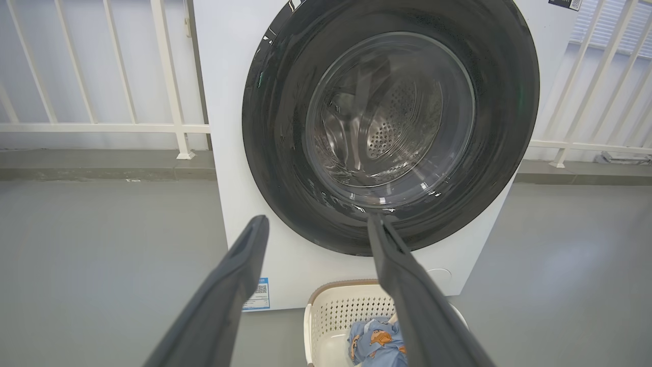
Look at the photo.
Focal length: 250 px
the depth at the clothes @ x=374, y=342?
(A) 0.462 meters (B) 0.914 meters (C) 0.234 meters

A

the depth at the door @ x=274, y=127?
(A) 0.371 meters (B) 0.674 meters (C) 0.204 meters (D) 0.112 meters

A

the depth at the point at x=384, y=38?
(A) 0.081 meters (B) 0.358 meters (C) 0.171 meters (D) 0.749 meters

B

the depth at the white railing @ x=102, y=127?
(A) 1.096 meters (B) 0.452 meters (C) 0.704 meters

A

the depth at the basket @ x=331, y=310?
(A) 0.979 meters (B) 0.543 meters

B

the depth at the point at x=417, y=180?
(A) 0.727 meters (B) 1.522 meters (C) 1.052 meters (D) 0.503 meters

D

Need the closer of the point at x=330, y=244 and the point at x=462, y=289 to the camera.
(A) the point at x=462, y=289 (B) the point at x=330, y=244

B

